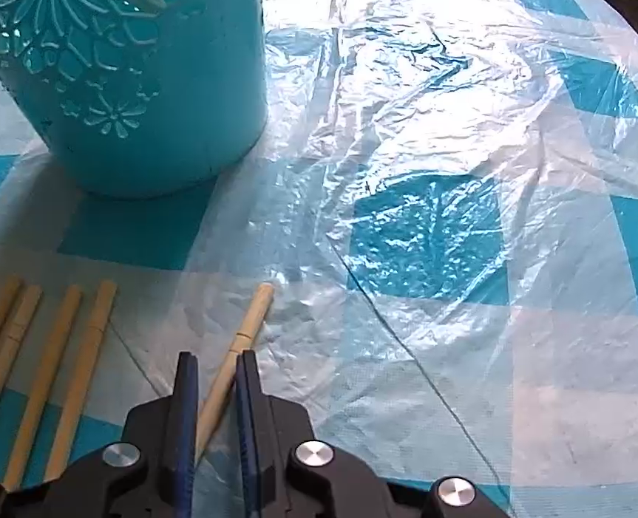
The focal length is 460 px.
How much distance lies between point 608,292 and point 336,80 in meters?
0.156

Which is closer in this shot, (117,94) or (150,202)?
(117,94)

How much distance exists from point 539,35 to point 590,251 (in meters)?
0.169

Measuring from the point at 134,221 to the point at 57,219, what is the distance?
0.038 meters

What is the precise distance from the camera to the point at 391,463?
0.118 metres

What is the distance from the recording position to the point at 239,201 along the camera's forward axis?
0.565 ft

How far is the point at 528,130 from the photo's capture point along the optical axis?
195 millimetres

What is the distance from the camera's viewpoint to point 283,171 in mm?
180

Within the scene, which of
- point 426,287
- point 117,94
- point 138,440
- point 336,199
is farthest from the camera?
point 336,199

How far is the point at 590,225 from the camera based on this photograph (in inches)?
6.45

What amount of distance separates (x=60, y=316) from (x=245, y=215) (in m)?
0.078

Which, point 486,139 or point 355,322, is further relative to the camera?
point 486,139

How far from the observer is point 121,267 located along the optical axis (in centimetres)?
15.5

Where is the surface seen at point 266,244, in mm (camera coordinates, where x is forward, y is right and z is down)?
(160, -19, -5)

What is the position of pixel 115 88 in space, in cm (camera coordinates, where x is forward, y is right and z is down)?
(12.7, -6.3, -5.5)

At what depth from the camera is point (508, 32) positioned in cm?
24.5

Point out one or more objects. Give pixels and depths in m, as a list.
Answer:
- teal cut-out plastic holder (108,7): 0.103 m
- table (514,206): 0.170 m

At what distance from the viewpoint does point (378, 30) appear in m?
0.242
